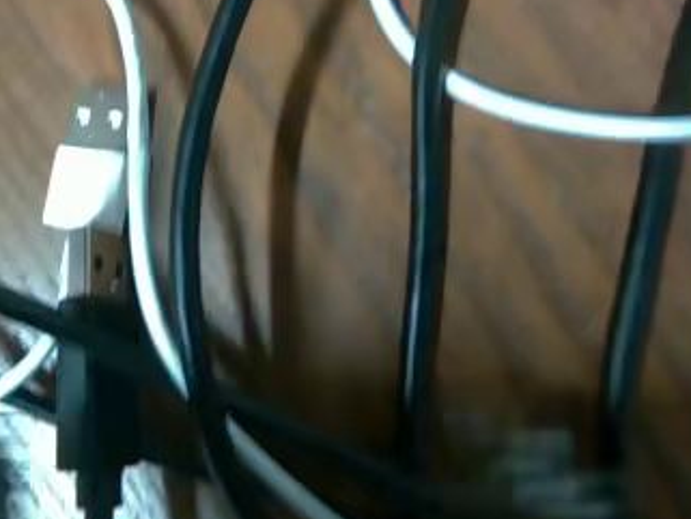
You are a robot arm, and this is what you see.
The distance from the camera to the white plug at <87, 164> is 11.8 cm.
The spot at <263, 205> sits 12.1 cm from the camera.
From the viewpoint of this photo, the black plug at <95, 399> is 10.5 cm away.
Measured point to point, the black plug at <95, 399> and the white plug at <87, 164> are 4.2 cm apart.
